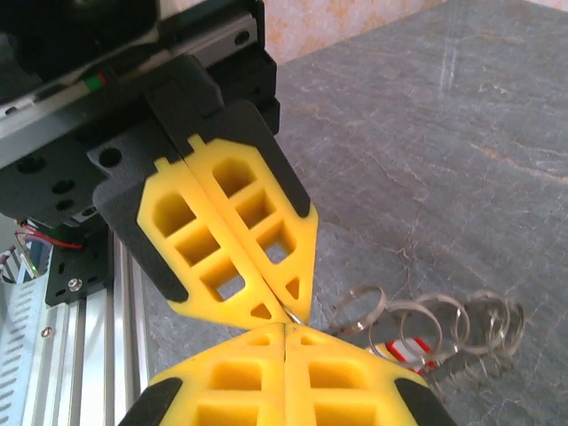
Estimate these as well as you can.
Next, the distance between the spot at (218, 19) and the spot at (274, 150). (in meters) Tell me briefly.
Around 0.049 m.

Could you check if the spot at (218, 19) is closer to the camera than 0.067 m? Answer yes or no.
no

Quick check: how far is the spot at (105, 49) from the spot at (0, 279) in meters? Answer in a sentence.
It comes to 0.432 m.

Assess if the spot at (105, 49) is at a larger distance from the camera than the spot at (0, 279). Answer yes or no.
no

